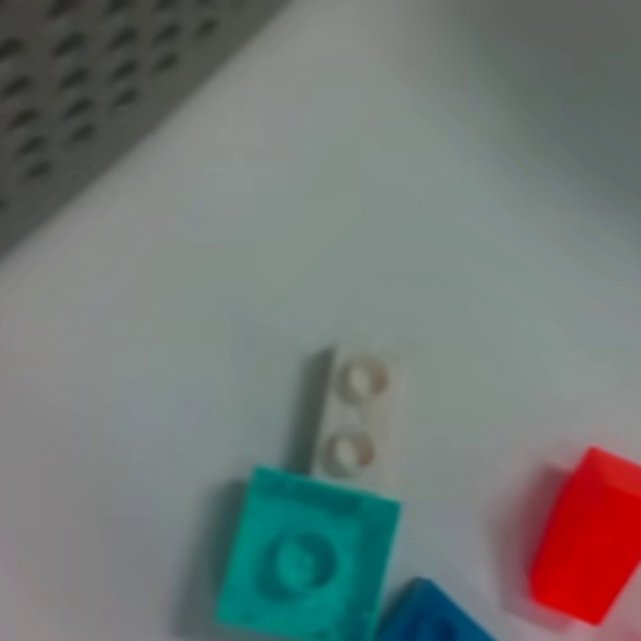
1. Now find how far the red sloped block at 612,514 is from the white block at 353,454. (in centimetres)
5.4 cm
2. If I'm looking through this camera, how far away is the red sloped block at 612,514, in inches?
8.2 in
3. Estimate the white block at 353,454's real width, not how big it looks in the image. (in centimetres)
1.6 cm
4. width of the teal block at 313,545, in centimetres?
3.2 cm
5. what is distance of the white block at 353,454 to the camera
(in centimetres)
21.0 cm
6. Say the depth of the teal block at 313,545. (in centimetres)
20.8 cm
